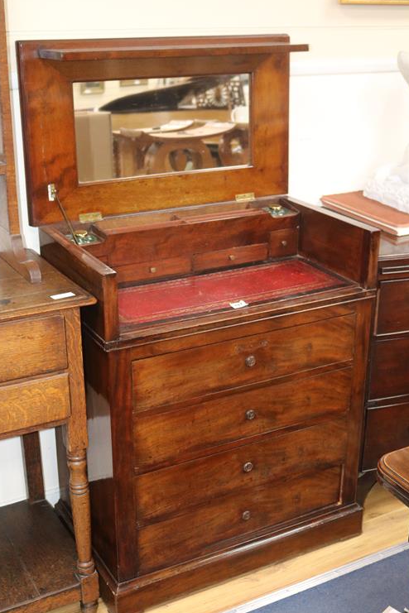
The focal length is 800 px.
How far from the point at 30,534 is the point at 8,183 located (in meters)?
1.07

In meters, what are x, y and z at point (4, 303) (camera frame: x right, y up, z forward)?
(-0.47, 0.01, 1.90)

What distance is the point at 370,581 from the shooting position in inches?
95.3

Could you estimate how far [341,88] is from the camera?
284 centimetres

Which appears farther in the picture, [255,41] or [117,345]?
[255,41]

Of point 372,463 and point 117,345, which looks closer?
point 117,345

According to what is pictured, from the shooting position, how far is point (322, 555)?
2525 millimetres

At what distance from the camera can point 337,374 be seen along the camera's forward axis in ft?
7.81

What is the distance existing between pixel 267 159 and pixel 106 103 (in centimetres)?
59

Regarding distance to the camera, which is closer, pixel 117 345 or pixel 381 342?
pixel 117 345

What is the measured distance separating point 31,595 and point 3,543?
26 cm

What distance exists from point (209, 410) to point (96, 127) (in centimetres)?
87

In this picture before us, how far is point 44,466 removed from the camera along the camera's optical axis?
265 centimetres

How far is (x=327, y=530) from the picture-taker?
2536mm

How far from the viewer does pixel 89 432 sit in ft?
7.36

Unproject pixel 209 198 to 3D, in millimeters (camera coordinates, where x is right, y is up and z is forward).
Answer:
(17, 345, 2549)

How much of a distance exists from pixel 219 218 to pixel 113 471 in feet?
2.71

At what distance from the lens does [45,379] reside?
6.34ft

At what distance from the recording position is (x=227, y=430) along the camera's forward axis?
2.23m

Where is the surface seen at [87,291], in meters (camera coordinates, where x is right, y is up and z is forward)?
(-0.29, 0.04, 2.01)

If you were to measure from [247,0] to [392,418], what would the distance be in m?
1.43
